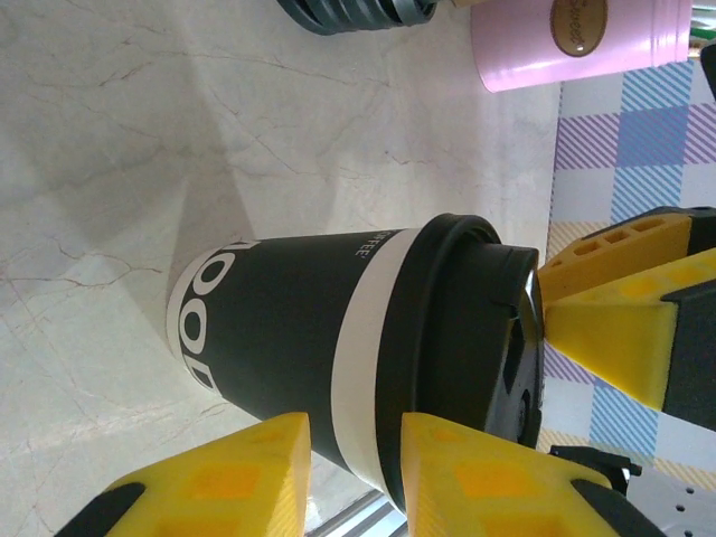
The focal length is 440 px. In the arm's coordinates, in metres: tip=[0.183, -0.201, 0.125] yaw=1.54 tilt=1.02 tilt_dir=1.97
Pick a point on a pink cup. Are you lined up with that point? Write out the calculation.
Pink cup: pixel (528, 41)
Where the gripper would land if lowered straight down: (98, 356)
Error right in the picture ≈ 0.323 m
Error up in the picture ≈ 0.200 m
Picture right, in the arm's axes = (cos(yaw), sin(yaw)) = (cos(1.54), sin(1.54)) = (0.031, 1.000)
Picture up, in the arm's axes = (-sin(yaw), cos(yaw)) = (-1.000, 0.031)
Move = error right · picture right + error up · picture up = 0.323 · (0.031, 1.000) + 0.200 · (-1.000, 0.031) = (-0.190, 0.329) m
New position = tip + move = (0.183, -0.201) + (-0.190, 0.329) = (-0.007, 0.128) m
Distance to move = √((-0.190)² + 0.329²) = 0.380 m
Lined up (within 0.02 m)? 0.380 ≥ 0.02, so no
